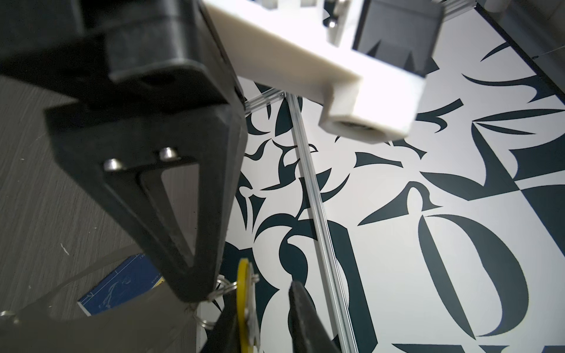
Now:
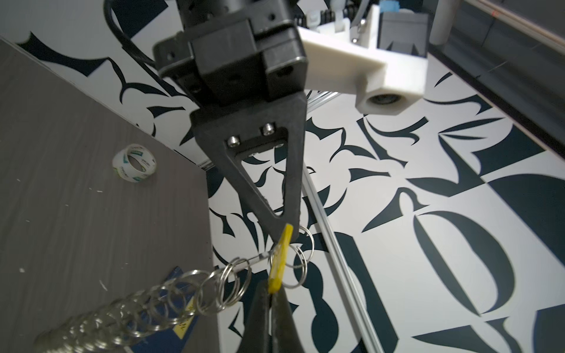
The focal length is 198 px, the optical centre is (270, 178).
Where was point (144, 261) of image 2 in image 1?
[117, 227]
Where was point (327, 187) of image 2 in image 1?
[328, 170]
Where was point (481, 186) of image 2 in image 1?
[513, 193]
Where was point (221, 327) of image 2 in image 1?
hidden
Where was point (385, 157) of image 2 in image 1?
[400, 143]
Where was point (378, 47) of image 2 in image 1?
moved
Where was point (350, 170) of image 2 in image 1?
[357, 154]
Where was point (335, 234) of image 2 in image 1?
[328, 223]
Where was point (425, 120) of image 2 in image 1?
[460, 103]
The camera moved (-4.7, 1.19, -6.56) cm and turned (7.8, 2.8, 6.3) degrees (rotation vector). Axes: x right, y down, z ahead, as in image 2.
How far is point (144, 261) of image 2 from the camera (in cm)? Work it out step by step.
Same point in image 1: (117, 227)
Lens distortion: small
With the camera's turn undone = (117, 227) rotated by (-7.8, -2.8, -6.3) degrees = (101, 279)
Disparity in x = 101 − 144 = -43 px
Pixels from centre = 101 − 270 = -169 px
Depth = (focal length × move right − pixels from centre × move ahead) ÷ disparity = (198 × (-4.7) − (-169) × (-6.56)) ÷ (-43) = (-930.6 − 1108.64) ÷ (-43) = -2039.24 ÷ (-43) = 47.4 cm
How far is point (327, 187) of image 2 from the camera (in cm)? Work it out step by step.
Same point in image 1: (328, 170)
Lens distortion: small
With the camera's turn undone = (328, 170) rotated by (-7.8, -2.8, -6.3) degrees = (318, 191)
Disparity in x = 318 − 327 = -9 px, too small to triangulate
Estimated depth ≈ 65.5 cm
